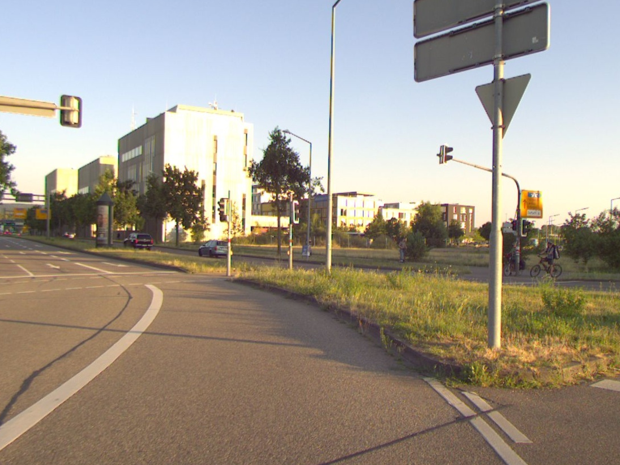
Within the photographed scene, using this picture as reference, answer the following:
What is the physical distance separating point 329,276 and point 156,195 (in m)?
62.0

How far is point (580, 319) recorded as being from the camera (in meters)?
9.17

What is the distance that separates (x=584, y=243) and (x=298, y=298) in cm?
2857

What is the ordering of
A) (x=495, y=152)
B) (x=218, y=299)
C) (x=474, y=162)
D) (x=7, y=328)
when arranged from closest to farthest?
(x=495, y=152)
(x=7, y=328)
(x=218, y=299)
(x=474, y=162)

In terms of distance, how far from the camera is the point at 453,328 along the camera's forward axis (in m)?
8.00

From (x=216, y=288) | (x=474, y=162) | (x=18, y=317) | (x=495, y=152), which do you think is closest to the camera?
(x=495, y=152)

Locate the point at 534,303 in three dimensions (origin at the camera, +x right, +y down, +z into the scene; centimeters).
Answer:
(481, 147, 1182)

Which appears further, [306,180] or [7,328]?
[306,180]

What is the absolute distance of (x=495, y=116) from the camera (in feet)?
23.7

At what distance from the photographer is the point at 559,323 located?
8.15 meters

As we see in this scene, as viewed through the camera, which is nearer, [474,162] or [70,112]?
[70,112]

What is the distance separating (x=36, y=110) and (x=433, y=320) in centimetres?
1482

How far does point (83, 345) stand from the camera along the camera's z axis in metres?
8.41

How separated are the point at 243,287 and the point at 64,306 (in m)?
5.93

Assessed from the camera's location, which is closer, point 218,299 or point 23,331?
point 23,331

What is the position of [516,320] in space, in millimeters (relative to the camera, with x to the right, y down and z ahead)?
(3385, 1387, 9094)

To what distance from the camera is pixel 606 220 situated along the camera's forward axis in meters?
35.0

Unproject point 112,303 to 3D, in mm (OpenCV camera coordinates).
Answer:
(-4746, 1652, 13709)

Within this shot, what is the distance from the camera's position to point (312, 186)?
4997 centimetres

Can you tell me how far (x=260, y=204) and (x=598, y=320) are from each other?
45508 millimetres

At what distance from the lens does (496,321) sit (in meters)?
8.69

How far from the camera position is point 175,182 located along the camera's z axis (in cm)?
7528

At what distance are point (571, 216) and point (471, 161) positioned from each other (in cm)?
4587
